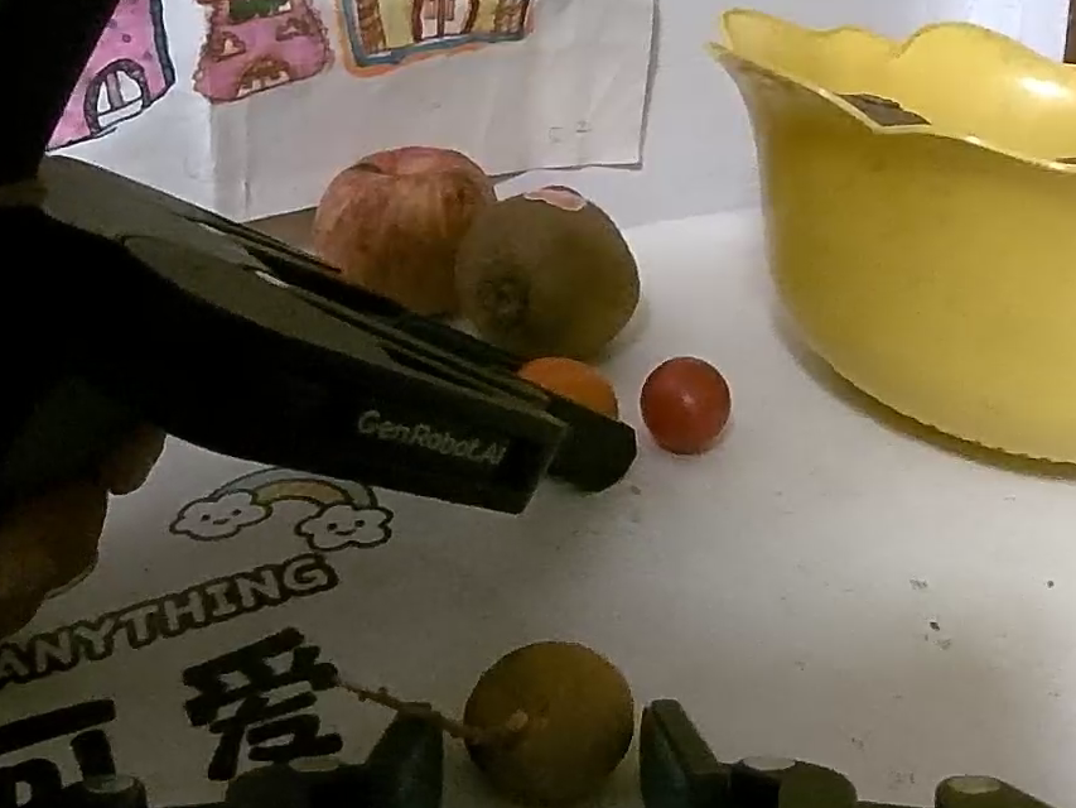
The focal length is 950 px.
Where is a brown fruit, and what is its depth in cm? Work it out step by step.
Pixel: (548, 270)
Opposite edges: (457, 274), (637, 274)
Apparent size = 637 - 457 = 180 px
Real size ≈ 5.6 cm
Depth = focal length * real size / apparent size = 950 * 5.6 / 180 = 29.6 cm
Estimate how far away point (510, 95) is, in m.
0.36
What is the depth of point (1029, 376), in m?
0.21
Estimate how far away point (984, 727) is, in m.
0.18
